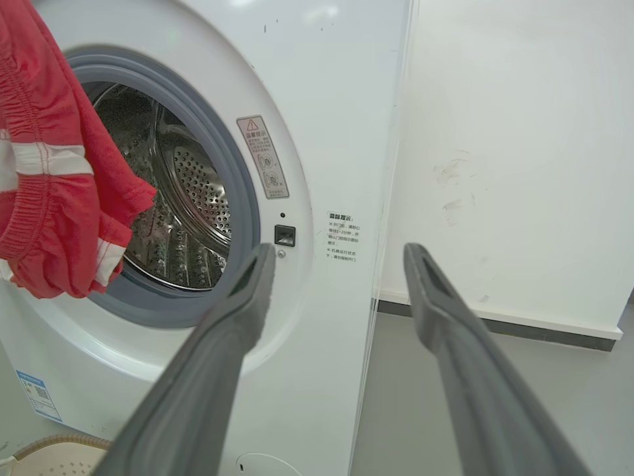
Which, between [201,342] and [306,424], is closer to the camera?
[201,342]

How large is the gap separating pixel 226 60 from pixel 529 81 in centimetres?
72.9

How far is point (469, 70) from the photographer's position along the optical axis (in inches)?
28.87

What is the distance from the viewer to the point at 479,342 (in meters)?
0.07

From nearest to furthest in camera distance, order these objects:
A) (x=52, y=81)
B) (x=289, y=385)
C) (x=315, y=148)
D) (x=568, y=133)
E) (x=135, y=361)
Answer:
(x=52, y=81)
(x=315, y=148)
(x=289, y=385)
(x=135, y=361)
(x=568, y=133)

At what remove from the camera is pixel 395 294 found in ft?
3.28

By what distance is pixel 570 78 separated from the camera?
0.68 meters

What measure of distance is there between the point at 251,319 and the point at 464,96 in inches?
33.38

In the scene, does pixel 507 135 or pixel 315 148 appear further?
pixel 507 135

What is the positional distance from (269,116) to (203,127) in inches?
2.85

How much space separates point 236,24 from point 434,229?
75.7 centimetres

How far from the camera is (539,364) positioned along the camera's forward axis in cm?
83.0

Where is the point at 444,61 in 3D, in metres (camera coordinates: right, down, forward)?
(0.299, -0.416, 0.740)

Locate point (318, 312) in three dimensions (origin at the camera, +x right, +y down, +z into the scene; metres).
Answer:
(0.002, 0.080, 0.351)

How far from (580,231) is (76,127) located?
1.00 metres

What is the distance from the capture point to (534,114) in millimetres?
724

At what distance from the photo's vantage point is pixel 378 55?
245 mm

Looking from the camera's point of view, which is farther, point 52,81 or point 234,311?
point 52,81

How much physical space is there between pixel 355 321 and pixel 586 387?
810mm

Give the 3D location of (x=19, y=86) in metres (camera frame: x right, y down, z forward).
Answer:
(-0.180, -0.091, 0.196)

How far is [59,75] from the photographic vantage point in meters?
0.21

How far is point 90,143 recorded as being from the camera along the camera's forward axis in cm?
24.0

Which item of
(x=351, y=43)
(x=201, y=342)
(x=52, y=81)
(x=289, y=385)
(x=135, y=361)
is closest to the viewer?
(x=201, y=342)
